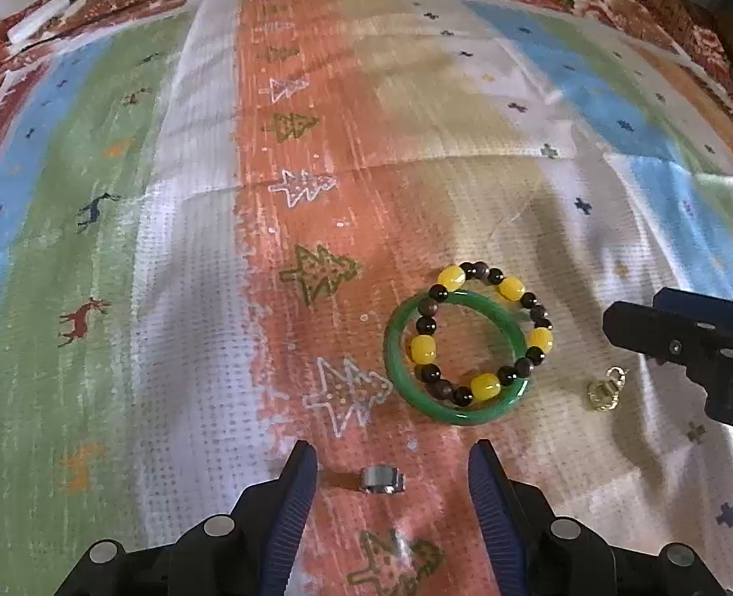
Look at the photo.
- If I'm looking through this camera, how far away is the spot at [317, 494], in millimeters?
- Roughly 157 millimeters from the viewpoint.
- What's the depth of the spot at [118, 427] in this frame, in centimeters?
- It's 16 centimeters away.
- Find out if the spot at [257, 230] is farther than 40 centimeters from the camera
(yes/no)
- no
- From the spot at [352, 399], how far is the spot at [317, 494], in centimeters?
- approx 5 centimeters
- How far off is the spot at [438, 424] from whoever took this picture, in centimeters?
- Around 18 centimeters.
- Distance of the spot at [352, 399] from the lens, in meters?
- I'd estimate 0.18 meters.
